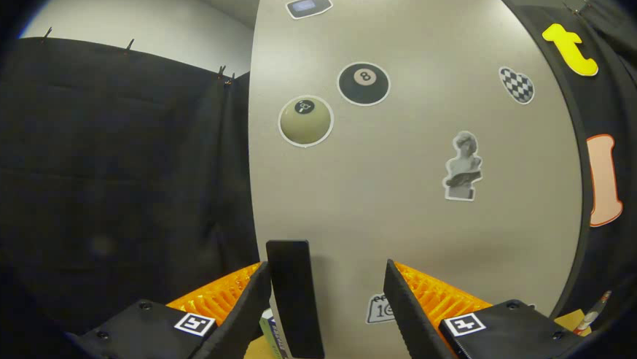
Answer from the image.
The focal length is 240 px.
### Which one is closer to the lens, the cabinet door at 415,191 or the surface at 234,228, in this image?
cabinet door at 415,191

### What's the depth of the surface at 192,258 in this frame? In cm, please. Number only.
79.7

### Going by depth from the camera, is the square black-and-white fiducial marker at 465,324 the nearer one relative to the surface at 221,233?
yes

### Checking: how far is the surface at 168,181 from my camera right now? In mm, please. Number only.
810

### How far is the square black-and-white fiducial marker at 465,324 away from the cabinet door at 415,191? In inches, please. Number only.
4.7

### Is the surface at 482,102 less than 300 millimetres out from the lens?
yes

